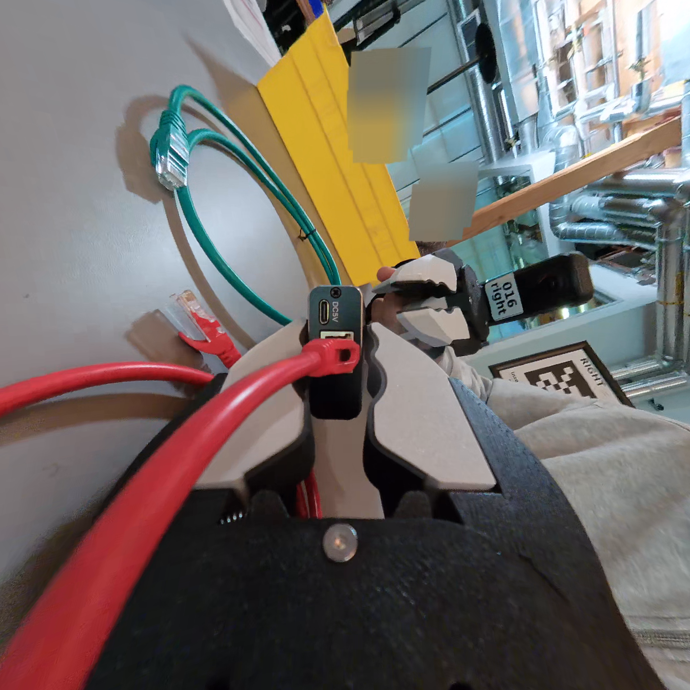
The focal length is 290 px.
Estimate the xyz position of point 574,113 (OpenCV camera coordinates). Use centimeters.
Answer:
(250.9, -253.7, 317.1)

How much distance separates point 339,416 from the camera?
118 mm

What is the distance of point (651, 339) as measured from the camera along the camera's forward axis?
106.97 inches

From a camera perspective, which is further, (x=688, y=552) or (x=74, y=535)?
(x=688, y=552)

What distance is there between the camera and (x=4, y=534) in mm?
62

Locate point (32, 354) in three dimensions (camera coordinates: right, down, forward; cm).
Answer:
(-8.3, 0.3, 7.7)

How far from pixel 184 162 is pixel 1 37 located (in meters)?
0.060

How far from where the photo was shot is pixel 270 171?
257 mm

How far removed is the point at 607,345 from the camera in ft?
9.260

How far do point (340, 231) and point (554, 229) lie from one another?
4320 mm

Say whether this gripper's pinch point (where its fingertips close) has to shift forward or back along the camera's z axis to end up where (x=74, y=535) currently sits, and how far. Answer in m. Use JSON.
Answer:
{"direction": "back", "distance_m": 0.072}

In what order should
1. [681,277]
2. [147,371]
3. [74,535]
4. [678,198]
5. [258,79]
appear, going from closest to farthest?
1. [74,535]
2. [147,371]
3. [258,79]
4. [678,198]
5. [681,277]

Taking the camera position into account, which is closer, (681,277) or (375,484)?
(375,484)

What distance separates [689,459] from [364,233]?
433 millimetres

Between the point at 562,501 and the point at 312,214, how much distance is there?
377 mm

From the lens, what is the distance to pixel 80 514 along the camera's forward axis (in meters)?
0.075

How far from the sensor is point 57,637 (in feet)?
0.128

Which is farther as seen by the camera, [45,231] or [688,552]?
[688,552]

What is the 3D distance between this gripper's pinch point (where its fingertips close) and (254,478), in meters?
0.091

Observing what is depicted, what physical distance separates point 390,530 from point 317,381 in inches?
2.76

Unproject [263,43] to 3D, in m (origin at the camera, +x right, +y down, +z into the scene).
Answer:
(-0.125, -0.466, 0.448)

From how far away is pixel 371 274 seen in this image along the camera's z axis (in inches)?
16.31

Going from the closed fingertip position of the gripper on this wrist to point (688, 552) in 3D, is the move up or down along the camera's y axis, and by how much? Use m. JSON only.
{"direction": "down", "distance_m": 0.189}

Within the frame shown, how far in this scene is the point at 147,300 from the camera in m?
0.114

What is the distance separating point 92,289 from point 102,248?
0.060 feet

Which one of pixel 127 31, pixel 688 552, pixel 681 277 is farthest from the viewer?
pixel 681 277

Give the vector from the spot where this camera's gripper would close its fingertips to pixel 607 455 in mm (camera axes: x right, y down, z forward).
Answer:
(293, 133, 177)
